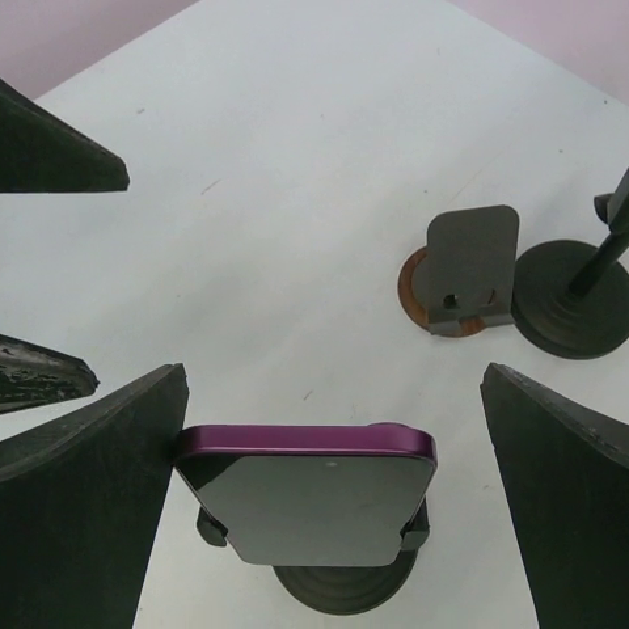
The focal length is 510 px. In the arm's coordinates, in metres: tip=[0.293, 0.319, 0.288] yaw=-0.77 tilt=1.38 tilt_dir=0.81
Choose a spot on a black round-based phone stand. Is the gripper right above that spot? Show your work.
Black round-based phone stand: at (329, 590)
Where the gripper would land: (351, 508)
Error right in the image ≈ -0.016 m
Error up in the image ≈ -0.055 m
Image right, in the arm's axes = (cos(yaw), sin(yaw)) = (cos(-0.77), sin(-0.77)) = (0.718, -0.696)
Image up, in the arm's axes = (-sin(yaw), cos(yaw)) = (0.696, 0.718)
Move = error right × image right + error up × image up = -0.016 × (0.718, -0.696) + (-0.055) × (0.696, 0.718) = (-0.050, -0.028) m
New position = tip + move = (0.293, 0.319) + (-0.050, -0.028) = (0.243, 0.291) m
Distance to move = √((-0.050)² + (-0.028)²) = 0.057 m
Lined up (within 0.02 m)? 0.057 ≥ 0.02, so no
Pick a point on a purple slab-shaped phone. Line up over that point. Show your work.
Purple slab-shaped phone: at (300, 494)
Where the gripper would land: (351, 508)
Error right in the image ≈ -0.011 m
Error up in the image ≈ -0.030 m, after correcting for the viewing angle (in raw pixels, the point is above the landing spot)
Image right, in the arm's axes = (cos(yaw), sin(yaw)) = (cos(-0.77), sin(-0.77)) = (0.718, -0.696)
Image up, in the arm's axes = (-sin(yaw), cos(yaw)) = (0.696, 0.718)
Move = error right × image right + error up × image up = -0.011 × (0.718, -0.696) + (-0.030) × (0.696, 0.718) = (-0.029, -0.014) m
New position = tip + move = (0.293, 0.319) + (-0.029, -0.014) = (0.264, 0.305) m
Distance to move = √((-0.029)² + (-0.014)²) = 0.032 m
Lined up before moving (within 0.02 m)? 0.032 ≥ 0.02, so no
